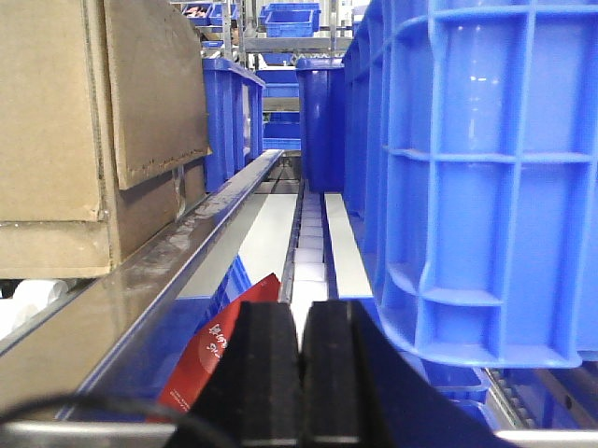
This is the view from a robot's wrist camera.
The photo places the surface at (x=181, y=273) at a depth of 0.287 metres.
Seen from the camera, of the surface at (x=309, y=286) and the surface at (x=76, y=138) the further one is the surface at (x=309, y=286).
The camera's distance to the surface at (x=449, y=44) comes out to 0.181 metres.
The front-to-back separation from the surface at (x=46, y=38) back to the surface at (x=138, y=145) is 0.072 metres.
The surface at (x=479, y=330) is at a depth of 0.210 metres.
